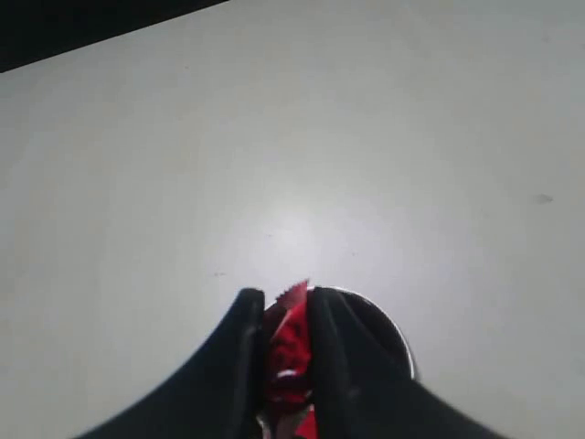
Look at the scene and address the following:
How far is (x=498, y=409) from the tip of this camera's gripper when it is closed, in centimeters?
14.3

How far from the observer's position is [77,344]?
0.280 metres

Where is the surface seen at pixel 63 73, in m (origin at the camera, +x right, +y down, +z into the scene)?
(-0.266, -0.148, 0.532)

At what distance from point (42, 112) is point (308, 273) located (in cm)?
36.9

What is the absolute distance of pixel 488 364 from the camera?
0.721ft

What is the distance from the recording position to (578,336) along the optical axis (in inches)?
8.62

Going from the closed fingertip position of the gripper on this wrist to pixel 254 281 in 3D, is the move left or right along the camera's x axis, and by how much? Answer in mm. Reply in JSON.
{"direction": "left", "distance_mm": 22}

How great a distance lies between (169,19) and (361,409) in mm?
577

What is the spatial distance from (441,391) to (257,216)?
0.522ft

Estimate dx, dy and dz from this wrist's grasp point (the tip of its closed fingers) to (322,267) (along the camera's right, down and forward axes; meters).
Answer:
(0.020, 0.009, 0.156)

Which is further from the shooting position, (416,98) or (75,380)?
(416,98)

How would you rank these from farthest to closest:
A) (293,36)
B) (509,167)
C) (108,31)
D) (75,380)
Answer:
(108,31) > (293,36) > (509,167) > (75,380)

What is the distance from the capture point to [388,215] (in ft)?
0.954

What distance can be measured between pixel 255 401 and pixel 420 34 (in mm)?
394

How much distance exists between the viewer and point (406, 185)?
11.95 inches

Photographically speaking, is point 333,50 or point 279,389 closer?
point 279,389

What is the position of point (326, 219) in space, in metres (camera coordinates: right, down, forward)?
(0.024, 0.012, 0.300)

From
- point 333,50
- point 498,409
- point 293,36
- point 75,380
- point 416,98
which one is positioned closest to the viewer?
point 498,409

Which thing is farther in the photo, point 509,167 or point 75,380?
point 509,167

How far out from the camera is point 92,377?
0.862 feet

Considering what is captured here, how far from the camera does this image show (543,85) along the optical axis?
0.334m

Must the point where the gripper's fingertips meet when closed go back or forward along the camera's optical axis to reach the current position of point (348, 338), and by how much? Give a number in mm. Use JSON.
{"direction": "back", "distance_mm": 31}

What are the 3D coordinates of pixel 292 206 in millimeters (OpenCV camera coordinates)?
(1, 4, 315)

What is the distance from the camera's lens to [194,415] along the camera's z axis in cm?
6.4

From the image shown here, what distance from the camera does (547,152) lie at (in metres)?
0.294

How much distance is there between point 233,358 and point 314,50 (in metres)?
0.398

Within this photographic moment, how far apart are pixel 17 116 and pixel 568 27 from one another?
0.534 m
